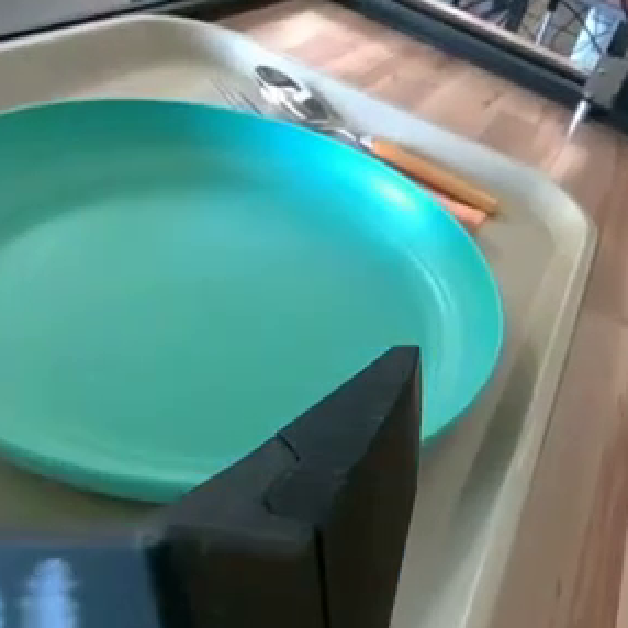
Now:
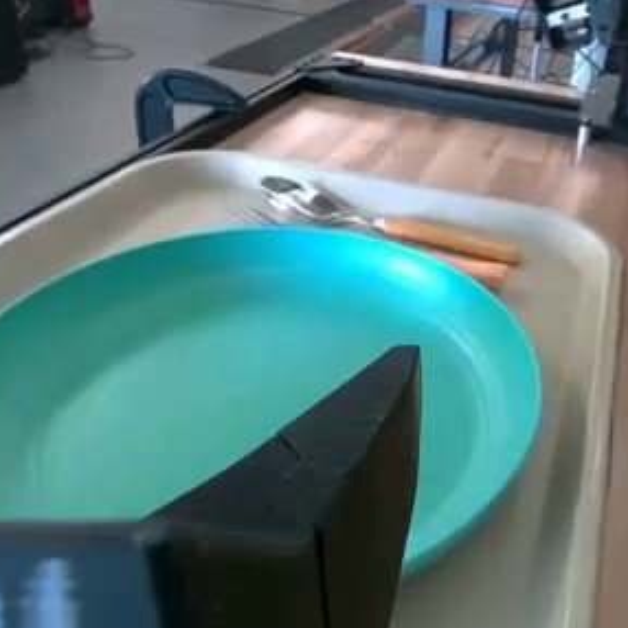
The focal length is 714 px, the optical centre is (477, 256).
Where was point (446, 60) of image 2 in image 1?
[457, 5]
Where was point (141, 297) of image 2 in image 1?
[111, 151]
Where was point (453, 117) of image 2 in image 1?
[459, 59]
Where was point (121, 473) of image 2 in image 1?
[57, 321]
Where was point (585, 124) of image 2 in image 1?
[586, 99]
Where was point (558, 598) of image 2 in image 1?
[478, 540]
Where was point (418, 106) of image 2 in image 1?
[426, 38]
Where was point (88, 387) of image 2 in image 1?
[37, 228]
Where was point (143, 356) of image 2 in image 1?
[101, 211]
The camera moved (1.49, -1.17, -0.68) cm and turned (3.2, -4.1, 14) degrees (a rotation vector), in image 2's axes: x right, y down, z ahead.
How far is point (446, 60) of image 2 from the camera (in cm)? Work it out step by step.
Same point in image 1: (457, 5)
Lens distortion: small
With the camera's turn undone = (457, 5) rotated by (-3.2, 4.1, -14) degrees = (453, 55)
Shift in x = 453 - 446 = 7 px, too small to triangulate
Estimated depth ≈ 195.5 cm
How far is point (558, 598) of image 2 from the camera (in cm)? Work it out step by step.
Same point in image 1: (478, 540)
Lens distortion: small
With the camera's turn undone = (478, 540) rotated by (-3.2, 4.1, -14) degrees = (605, 574)
Shift in x = 605 - 558 = 47 px
Pixels from centre = 605 - 477 = 128 px
Depth = (focal length · move right - pixels from centre · move ahead) / shift = (714 · 1.49 - 128 · (-0.68)) / 47 = (1063.86 - (-87.04)) / 47 = 1150.9 / 47 = 24.5 cm
